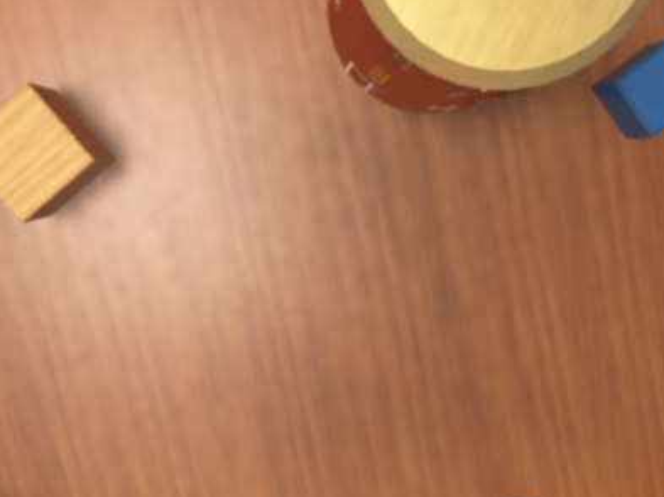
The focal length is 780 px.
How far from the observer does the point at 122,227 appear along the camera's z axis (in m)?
0.292

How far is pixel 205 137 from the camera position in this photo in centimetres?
28.9

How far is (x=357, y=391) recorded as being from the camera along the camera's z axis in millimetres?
304

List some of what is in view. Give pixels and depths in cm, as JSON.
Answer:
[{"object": "cube", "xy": [36, 152], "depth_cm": 25.5}]

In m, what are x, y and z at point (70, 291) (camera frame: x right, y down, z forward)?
(-0.101, 0.017, 0.294)

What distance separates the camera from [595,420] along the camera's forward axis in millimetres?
310

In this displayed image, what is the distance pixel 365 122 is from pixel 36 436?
178 mm

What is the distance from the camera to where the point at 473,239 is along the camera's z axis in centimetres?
29.9

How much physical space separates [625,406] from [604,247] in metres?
0.064

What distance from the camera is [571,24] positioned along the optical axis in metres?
0.182

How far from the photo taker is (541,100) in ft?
0.964

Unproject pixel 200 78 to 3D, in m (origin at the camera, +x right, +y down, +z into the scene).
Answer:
(-0.049, -0.062, 0.287)

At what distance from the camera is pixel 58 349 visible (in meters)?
0.296
